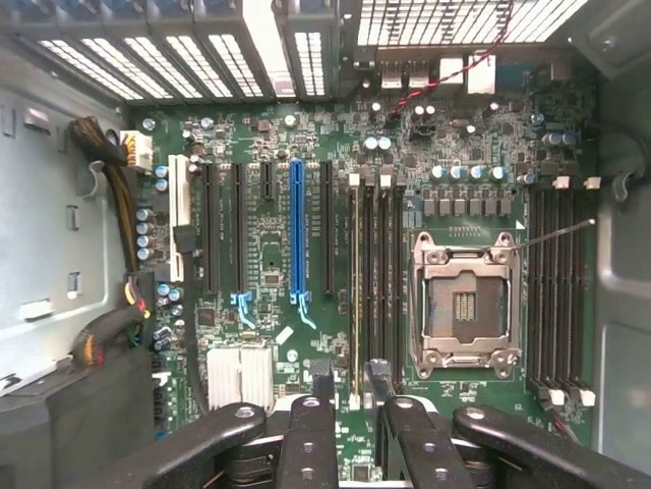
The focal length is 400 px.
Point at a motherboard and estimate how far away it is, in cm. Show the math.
Pixel: (364, 228)
Opposite edges: (157, 304), (594, 256)
Span in pixels = √((594 - 157)² + (304 - 256)²) = 440 px
Real span ≈ 31.0 cm
Depth = focal length · real span / span in pixels = 400 · 31.0 / 440 = 28.2 cm
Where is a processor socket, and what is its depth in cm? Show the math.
Pixel: (464, 287)
Opposite edges: (463, 247), (465, 367)
Span in pixels = √((465 - 463)² + (367 - 247)²) = 120 px
Real span ≈ 8.5 cm
Depth = focal length · real span / span in pixels = 400 · 8.5 / 120 = 28.3 cm
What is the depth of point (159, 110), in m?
0.285
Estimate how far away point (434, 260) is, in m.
0.278
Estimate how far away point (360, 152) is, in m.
0.282
